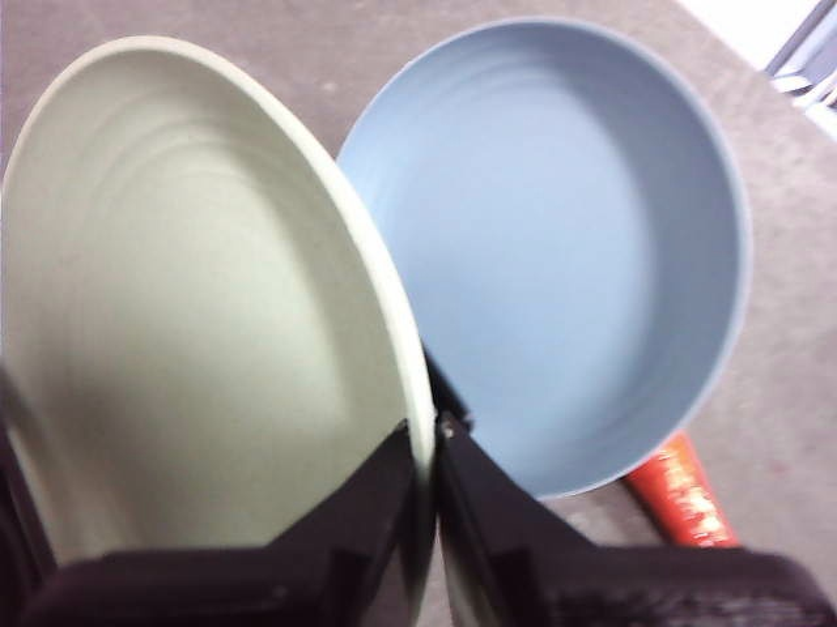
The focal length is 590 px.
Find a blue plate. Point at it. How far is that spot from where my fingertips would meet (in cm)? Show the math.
Where the fingertips would meet: pixel (427, 434), depth: about 13.3 cm
Blue plate: pixel (544, 179), depth: about 26.5 cm
Forward = object depth - fingertip depth = 26.5 - 13.3 = 13.2 cm
Right of the fingertips: about 5.2 cm
Down from the fingertips: about -8.7 cm
Distance = sqrt(forward^2 + right^2 + down^2) = sqrt(13.2^2 + 5.2^2 + (-8.7)^2) = 16.6 cm
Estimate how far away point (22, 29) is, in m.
0.414
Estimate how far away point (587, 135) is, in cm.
25.1
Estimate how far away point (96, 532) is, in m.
0.213
